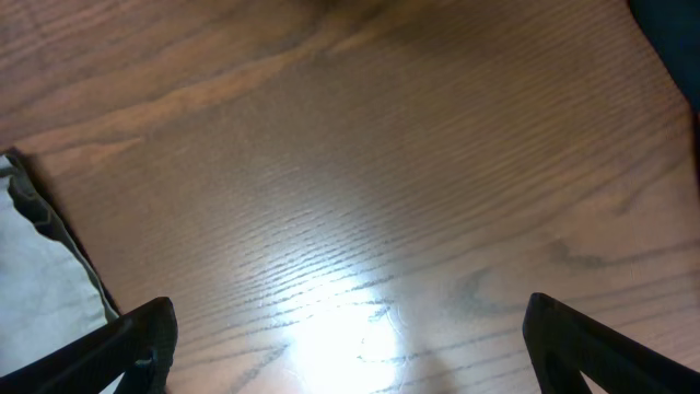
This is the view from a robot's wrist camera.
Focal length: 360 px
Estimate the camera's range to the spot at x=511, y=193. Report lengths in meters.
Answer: 0.249
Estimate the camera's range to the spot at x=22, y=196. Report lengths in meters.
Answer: 0.242
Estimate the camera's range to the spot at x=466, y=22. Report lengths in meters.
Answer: 0.226
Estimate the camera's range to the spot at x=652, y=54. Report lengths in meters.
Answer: 0.230
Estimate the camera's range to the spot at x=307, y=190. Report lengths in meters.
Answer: 0.248
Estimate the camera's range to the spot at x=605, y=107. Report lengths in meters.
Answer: 0.237
